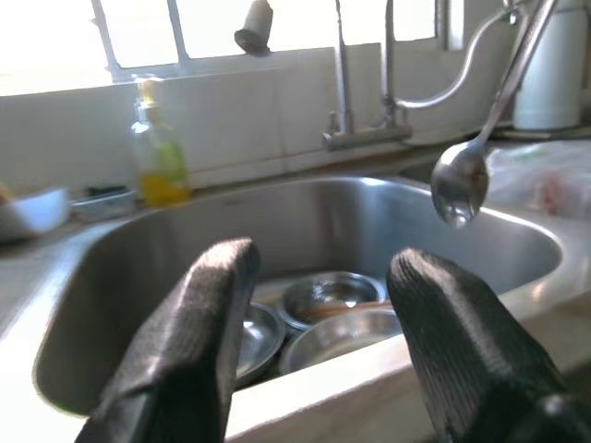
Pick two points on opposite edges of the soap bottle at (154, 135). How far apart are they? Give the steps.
True size ≈ 18.9 cm
Edges: (143, 78), (169, 206)
Apparent size = sqrt((169 - 143)^2 + (206 - 78)^2) = 131 px
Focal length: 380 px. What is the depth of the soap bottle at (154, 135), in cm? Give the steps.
Distance from the camera = focal length * true size / apparent size = 380 * 18.9 / 131 = 54.8 cm
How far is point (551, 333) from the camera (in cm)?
20.0
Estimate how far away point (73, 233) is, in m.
0.49
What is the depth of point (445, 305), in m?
0.07
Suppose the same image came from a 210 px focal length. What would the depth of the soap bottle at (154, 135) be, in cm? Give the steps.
Distance from the camera = focal length * true size / apparent size = 210 * 18.9 / 131 = 30.3 cm
